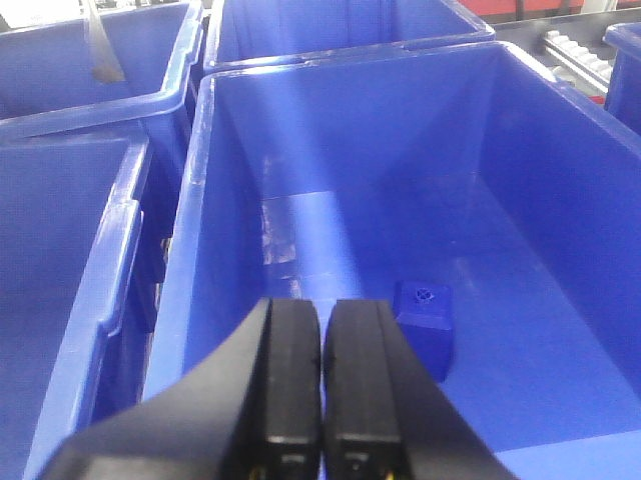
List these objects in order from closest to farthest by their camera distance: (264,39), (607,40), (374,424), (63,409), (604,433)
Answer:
(374,424), (63,409), (604,433), (607,40), (264,39)

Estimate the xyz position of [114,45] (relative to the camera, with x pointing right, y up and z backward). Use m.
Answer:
(-0.286, 0.257, -0.743)

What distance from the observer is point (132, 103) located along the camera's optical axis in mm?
453

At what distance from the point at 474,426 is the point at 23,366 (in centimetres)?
39.7

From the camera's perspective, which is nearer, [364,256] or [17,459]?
[17,459]

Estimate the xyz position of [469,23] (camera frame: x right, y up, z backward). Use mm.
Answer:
(201, 241, -615)

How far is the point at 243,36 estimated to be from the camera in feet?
3.046

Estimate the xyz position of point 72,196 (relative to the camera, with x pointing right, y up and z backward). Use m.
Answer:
(-0.223, 0.020, -0.475)

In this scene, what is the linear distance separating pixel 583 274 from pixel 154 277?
0.366 metres

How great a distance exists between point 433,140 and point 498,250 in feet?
0.528

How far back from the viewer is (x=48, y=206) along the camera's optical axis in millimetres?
479

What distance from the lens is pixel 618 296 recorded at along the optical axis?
1.299ft

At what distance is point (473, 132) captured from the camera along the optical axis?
0.600 meters

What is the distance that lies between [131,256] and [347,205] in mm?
321

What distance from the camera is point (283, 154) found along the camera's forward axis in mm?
599

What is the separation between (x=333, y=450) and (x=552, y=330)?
423 mm

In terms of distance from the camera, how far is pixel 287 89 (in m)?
0.556

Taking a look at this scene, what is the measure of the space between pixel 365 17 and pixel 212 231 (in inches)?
27.46

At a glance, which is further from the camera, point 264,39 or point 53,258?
point 264,39

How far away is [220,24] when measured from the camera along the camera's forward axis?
691 mm

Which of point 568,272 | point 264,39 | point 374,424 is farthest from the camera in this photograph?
point 264,39

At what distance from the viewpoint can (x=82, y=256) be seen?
514mm

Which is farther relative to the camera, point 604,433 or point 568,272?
point 568,272
